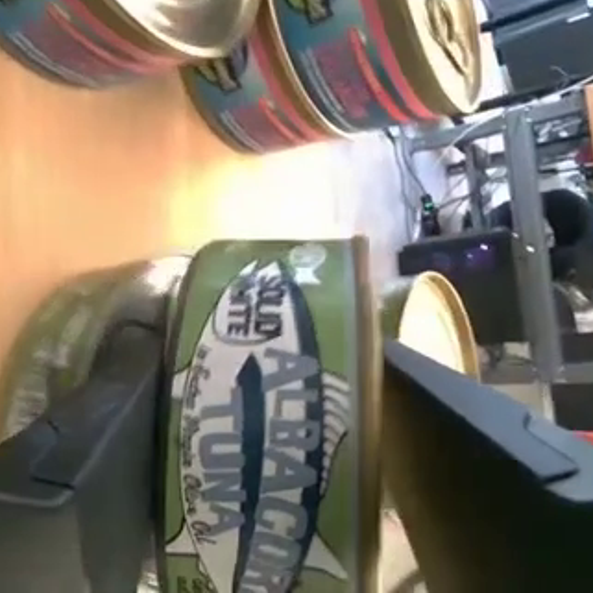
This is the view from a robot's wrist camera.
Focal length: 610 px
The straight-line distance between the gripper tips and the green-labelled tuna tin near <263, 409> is 2.3 centimetres.
